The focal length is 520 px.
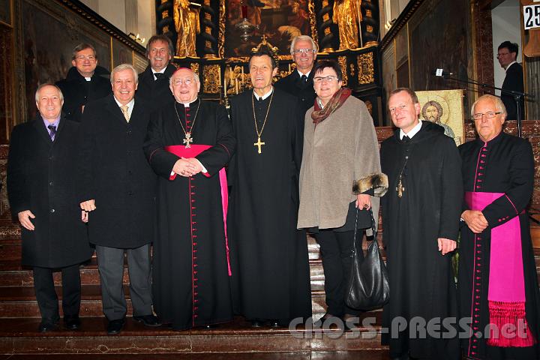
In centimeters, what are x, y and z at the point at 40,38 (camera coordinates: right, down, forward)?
(-407, -250, 921)

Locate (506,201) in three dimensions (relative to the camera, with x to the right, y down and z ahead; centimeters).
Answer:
(150, 14, 330)

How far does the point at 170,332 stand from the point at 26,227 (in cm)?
138

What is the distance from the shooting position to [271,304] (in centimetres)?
395

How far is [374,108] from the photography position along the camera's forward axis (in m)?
14.2

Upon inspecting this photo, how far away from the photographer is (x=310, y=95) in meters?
4.82

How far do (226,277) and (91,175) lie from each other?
1.31 meters

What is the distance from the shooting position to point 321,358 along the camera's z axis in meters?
3.77

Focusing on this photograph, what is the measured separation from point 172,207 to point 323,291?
163 cm

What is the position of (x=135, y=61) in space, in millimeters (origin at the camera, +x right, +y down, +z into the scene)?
(-3669, -3219, 14172)

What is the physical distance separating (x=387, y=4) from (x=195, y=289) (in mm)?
12277

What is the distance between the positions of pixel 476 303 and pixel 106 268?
2.68 m

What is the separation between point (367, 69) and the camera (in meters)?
14.6

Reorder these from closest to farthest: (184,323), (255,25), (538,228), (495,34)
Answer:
(184,323) → (538,228) → (495,34) → (255,25)

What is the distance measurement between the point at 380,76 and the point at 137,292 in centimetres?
1184

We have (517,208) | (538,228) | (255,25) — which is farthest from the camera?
(255,25)

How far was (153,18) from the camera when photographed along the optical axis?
617 inches

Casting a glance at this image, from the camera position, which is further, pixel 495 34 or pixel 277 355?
pixel 495 34

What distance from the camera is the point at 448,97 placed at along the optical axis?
5527 millimetres

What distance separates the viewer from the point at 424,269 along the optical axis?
3373 millimetres

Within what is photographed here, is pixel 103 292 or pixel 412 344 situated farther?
pixel 103 292

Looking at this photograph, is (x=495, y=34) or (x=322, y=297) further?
(x=495, y=34)

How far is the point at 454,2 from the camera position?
9.21m
